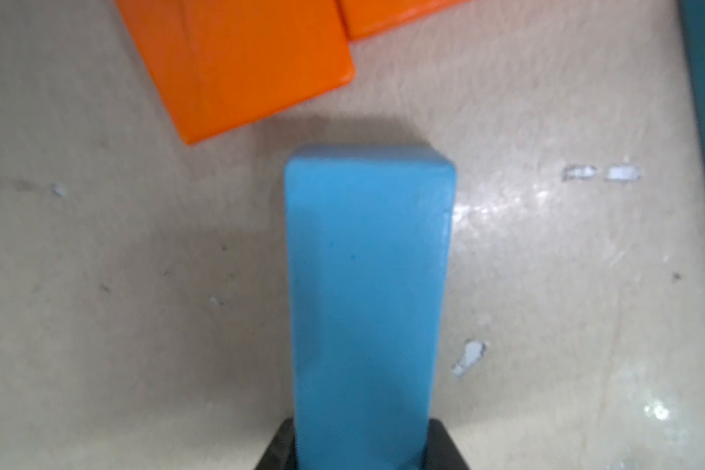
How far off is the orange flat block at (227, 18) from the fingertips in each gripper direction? left: 2.0cm, up: 9.0cm and back: 0.4cm
